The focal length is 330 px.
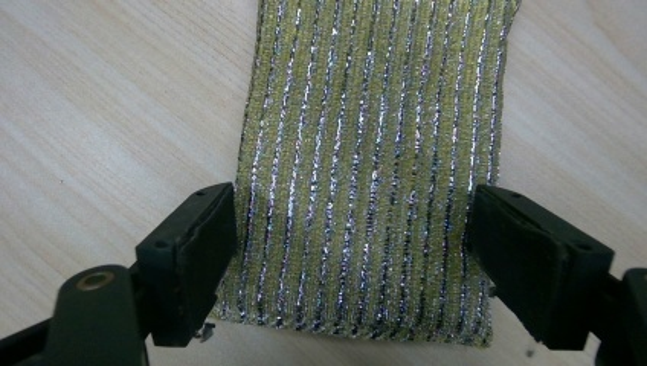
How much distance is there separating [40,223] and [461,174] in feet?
0.487

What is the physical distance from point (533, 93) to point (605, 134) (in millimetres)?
30

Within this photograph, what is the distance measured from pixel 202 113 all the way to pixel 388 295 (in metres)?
0.090

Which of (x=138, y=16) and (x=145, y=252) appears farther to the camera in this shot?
(x=138, y=16)

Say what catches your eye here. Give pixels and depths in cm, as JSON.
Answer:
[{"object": "sponge", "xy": [374, 153], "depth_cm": 10.8}]

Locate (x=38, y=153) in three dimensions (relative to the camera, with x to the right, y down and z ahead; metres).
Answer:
(-0.105, -0.011, 0.121)

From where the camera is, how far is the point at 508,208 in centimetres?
7.8

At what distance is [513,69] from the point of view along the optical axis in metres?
0.124

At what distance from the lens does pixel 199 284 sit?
70 mm

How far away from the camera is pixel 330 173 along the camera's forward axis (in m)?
0.109

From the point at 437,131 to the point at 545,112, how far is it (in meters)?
0.045

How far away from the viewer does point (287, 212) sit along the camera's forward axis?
104mm

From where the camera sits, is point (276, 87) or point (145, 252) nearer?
point (145, 252)

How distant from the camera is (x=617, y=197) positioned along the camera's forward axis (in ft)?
0.396

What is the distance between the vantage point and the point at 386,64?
118 millimetres

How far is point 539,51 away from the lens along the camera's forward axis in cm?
12.5

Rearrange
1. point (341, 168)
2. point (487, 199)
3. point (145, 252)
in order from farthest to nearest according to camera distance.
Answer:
point (341, 168) > point (487, 199) > point (145, 252)

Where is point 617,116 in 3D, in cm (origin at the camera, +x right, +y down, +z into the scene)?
(11.0, -2.5, 12.3)
